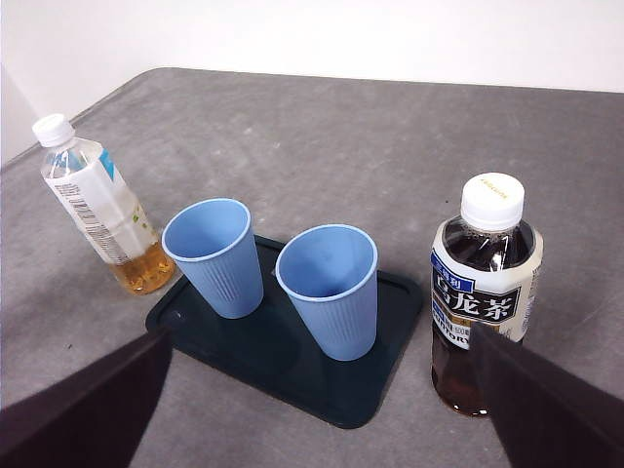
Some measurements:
| the dark bottle at (485,293) left-right relation to gripper | right |
